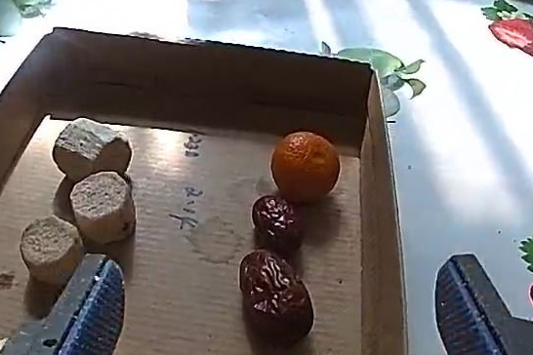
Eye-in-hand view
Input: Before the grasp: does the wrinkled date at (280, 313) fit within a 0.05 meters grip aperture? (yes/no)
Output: yes
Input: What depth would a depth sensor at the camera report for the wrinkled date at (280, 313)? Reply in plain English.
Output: I'd estimate 0.232 meters.
